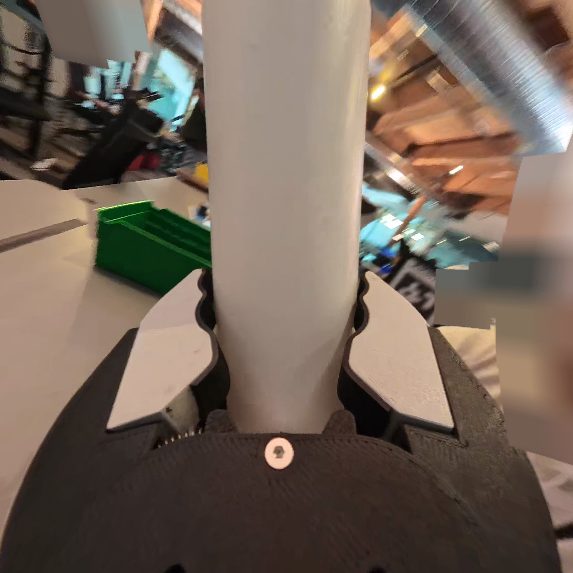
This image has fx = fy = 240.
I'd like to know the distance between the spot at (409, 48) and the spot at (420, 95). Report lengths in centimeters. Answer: About 104.8 cm.
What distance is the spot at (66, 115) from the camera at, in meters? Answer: About 3.905 m.
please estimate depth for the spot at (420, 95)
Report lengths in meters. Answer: About 4.159 m.
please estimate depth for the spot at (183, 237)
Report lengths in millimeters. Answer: About 601 mm.
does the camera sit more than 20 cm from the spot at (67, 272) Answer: Yes.
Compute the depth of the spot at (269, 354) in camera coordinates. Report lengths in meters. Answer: About 0.098 m.
